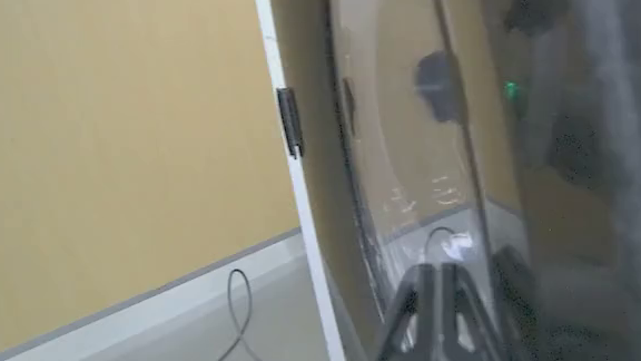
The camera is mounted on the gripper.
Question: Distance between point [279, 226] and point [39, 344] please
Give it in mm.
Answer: 519 mm.

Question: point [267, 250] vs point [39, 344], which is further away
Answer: Point [267, 250].

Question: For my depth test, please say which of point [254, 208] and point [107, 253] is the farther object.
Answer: Point [254, 208].

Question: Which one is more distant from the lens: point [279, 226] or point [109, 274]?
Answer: Point [279, 226].

